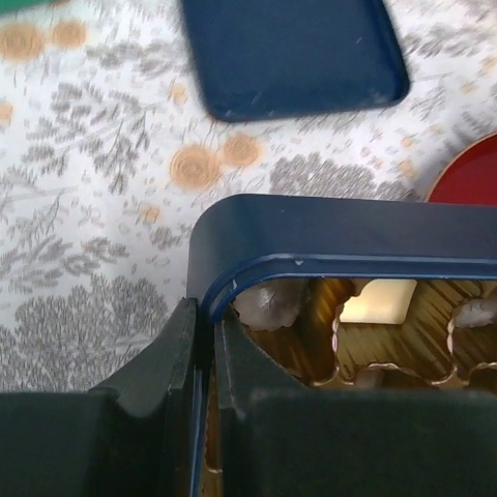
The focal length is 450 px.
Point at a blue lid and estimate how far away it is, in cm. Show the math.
Position in the image: (294, 57)
Edges: (194, 61), (403, 61)
Size in the image = 403 - 194 = 209 px
Real size ≈ 18.9 cm
Depth = focal length * real size / size in the image = 450 * 18.9 / 209 = 40.7 cm
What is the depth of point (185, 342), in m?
0.104
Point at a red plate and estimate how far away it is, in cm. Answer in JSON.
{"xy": [490, 176], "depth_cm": 37.8}
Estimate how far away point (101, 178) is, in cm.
34.1
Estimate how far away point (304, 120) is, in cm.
37.6
